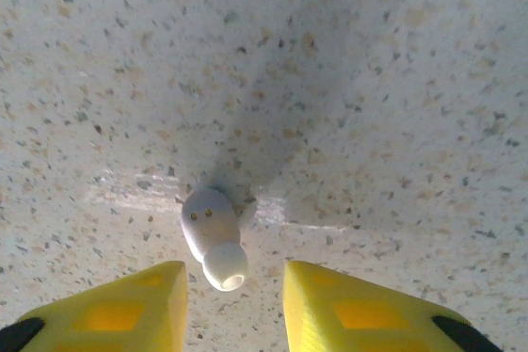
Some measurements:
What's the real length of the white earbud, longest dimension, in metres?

0.028

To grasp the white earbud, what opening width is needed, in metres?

0.014

